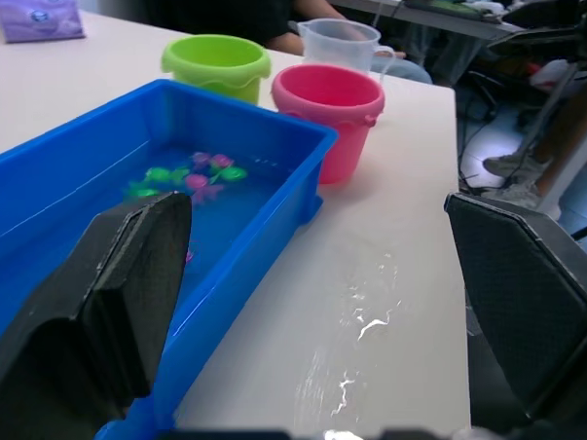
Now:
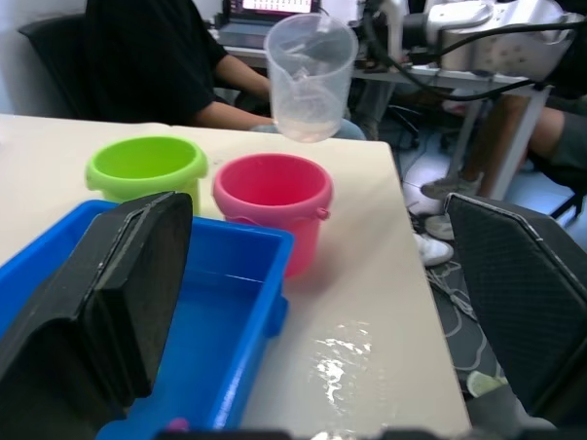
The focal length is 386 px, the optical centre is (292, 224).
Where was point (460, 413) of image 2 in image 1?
[462, 320]
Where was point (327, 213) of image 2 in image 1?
[374, 121]
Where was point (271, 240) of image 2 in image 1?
[315, 133]
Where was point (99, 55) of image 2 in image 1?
out of view
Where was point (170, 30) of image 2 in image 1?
out of view
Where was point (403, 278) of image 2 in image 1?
[437, 206]
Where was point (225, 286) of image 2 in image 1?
[267, 177]
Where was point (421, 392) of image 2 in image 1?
[429, 296]
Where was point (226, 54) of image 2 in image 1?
out of view
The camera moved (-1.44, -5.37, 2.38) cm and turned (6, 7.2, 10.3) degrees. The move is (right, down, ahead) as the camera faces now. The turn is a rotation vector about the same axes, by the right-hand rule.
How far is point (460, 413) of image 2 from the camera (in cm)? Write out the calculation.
Same point in image 1: (462, 320)
Lens distortion: small
With the camera's turn undone = (462, 320) rotated by (-6, -7.2, -10.3) degrees = (428, 331)
Shift in y = 331 - 413 = -82 px
Pixels from centre = 331 - 224 = 107 px
Depth = (focal length · move down - pixels from centre · move ahead) / shift = (386 · (-5.37) - 107 · 2.38) / (-82) = (-2072.82 - 254.66) / (-82) = -2327.48 / (-82) = 28.4 cm
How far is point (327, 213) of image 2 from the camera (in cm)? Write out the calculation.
Same point in image 1: (374, 121)
Lens distortion: small
With the camera's turn undone = (374, 121) rotated by (-6, -7.2, -10.3) degrees = (308, 156)
Shift in y = 156 - 213 = -57 px
Pixels from centre = 156 - 224 = -68 px
Depth = (focal length · move down - pixels from centre · move ahead) / shift = (386 · (-5.37) - (-68) · 2.38) / (-57) = (-2072.82 - (-161.84)) / (-57) = -1910.98 / (-57) = 33.5 cm
